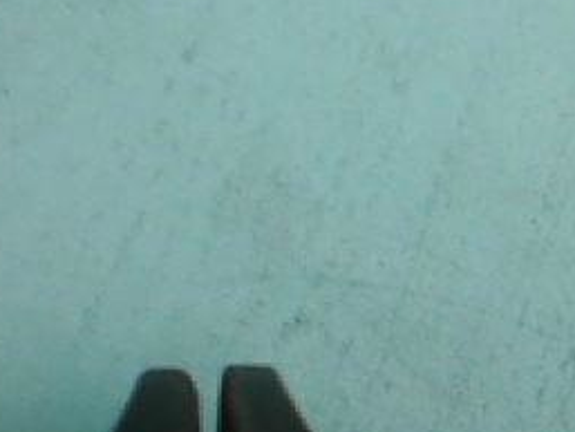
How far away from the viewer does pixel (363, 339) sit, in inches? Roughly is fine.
Somewhere near 13 in.
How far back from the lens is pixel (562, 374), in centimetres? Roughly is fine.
Approximately 38 cm.
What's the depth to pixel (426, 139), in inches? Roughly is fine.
Its depth is about 14 in.
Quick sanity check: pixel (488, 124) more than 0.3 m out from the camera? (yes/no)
yes
